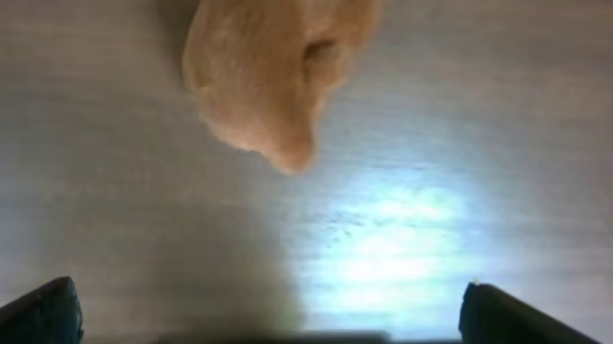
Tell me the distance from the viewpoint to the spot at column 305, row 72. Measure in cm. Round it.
21 cm

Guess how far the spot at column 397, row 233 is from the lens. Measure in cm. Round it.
33 cm

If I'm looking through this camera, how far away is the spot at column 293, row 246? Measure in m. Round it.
0.32 m

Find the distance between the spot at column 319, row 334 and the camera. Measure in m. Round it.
0.36 m

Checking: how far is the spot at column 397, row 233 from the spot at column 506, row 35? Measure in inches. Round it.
7 in

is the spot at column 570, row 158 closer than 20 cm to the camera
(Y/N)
N

